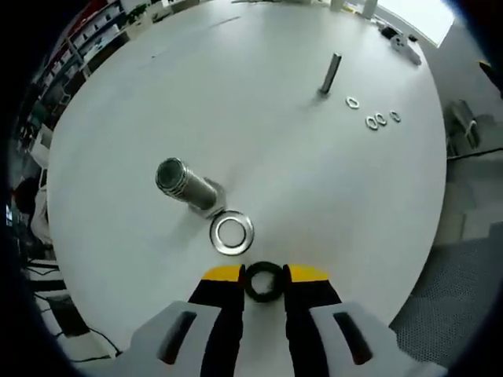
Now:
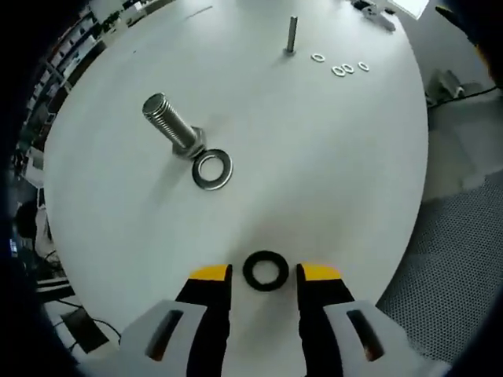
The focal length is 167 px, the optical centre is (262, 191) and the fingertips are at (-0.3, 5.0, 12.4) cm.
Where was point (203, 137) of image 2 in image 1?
[222, 196]
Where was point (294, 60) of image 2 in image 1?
[327, 104]
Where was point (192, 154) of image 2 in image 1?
[210, 214]
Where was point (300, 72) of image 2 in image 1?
[333, 119]
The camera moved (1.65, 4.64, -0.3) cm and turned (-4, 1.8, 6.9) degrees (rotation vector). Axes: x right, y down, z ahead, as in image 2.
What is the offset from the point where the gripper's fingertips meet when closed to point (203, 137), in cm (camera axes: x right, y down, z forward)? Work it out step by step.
In image 1: (222, 196)
Lens distortion: too large to triangulate
Depth by eye ~ 13.6 cm
Right of the camera ~ -5.2 cm
Down from the camera ~ -4.8 cm
Offset = (right, down, depth) - fingertips = (-5.2, -4.8, 13.6) - (-0.3, 5.0, 12.4) = (-4.9, -9.8, 1.2) cm
Would the fingertips close on that exact spot? no
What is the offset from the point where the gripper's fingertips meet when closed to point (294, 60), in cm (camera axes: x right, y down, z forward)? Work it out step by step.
In image 1: (327, 104)
Lens distortion: too large to triangulate
Depth by eye ~ 16.0 cm
Right of the camera ~ 4.0 cm
Down from the camera ~ -16.5 cm
Offset = (right, down, depth) - fingertips = (4.0, -16.5, 16.0) - (-0.3, 5.0, 12.4) = (4.3, -21.5, 3.6) cm
Would the fingertips close on that exact spot? no
